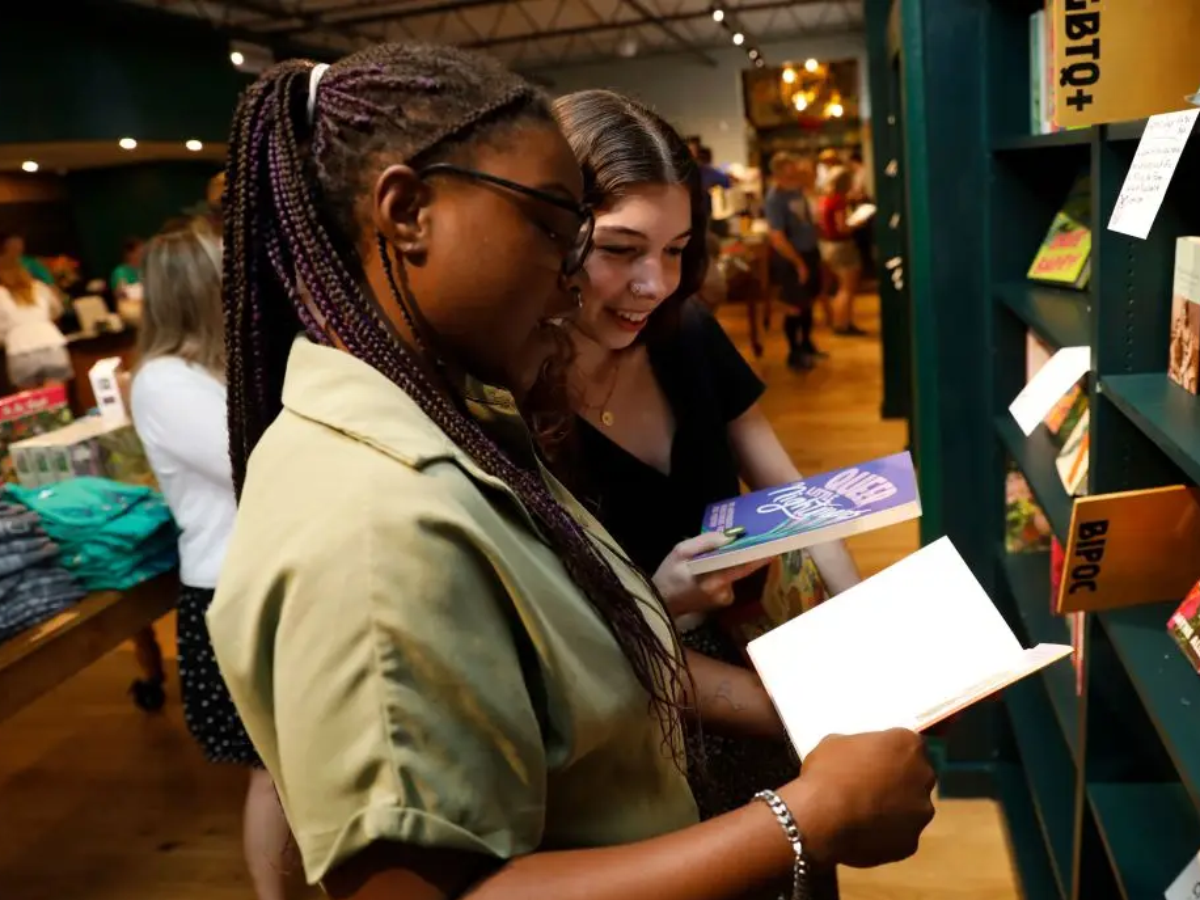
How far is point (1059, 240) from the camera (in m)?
2.123
